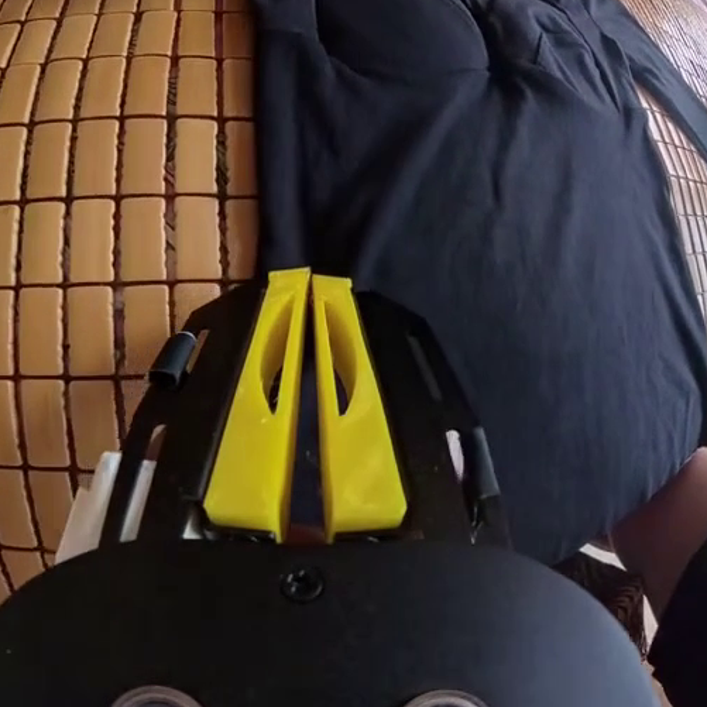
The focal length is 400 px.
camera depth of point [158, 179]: 160 mm
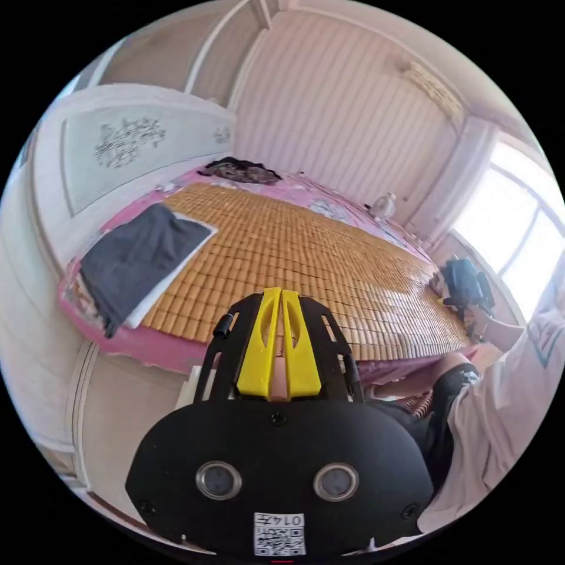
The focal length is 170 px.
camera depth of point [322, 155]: 1560 mm
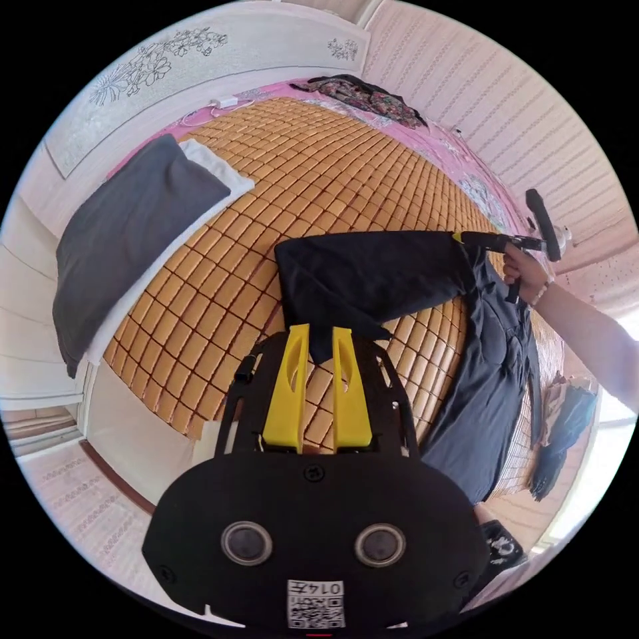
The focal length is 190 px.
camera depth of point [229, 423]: 64 mm
